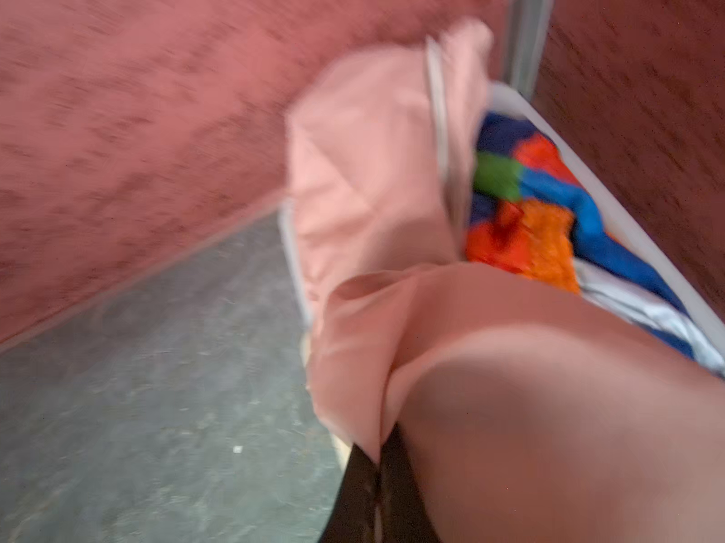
Depth-wise, which is further back, the spot at 42,30 or the spot at 244,159? the spot at 244,159
Report the depth value at the spot at 136,72. around 294 millimeters
the spot at 297,45 vs the spot at 458,163, which is further away the spot at 297,45
If I'm looking through this camera, how far away is the spot at 268,512? around 341 millimeters
Estimate how far from the lens the spot at 681,150 is. around 256 millimeters
